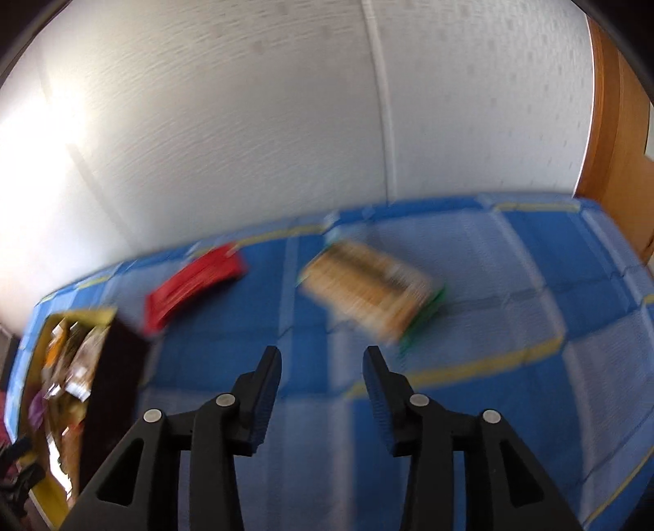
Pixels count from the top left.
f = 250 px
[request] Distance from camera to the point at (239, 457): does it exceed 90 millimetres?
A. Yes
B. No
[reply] A
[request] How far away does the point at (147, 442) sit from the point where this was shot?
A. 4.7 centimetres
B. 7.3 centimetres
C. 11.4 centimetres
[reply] A
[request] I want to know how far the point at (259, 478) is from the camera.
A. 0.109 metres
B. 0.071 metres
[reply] A
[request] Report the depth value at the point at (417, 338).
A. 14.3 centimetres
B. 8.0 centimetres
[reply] A
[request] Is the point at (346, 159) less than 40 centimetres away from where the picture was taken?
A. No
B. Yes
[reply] B
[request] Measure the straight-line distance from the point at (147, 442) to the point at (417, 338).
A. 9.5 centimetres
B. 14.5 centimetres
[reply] B
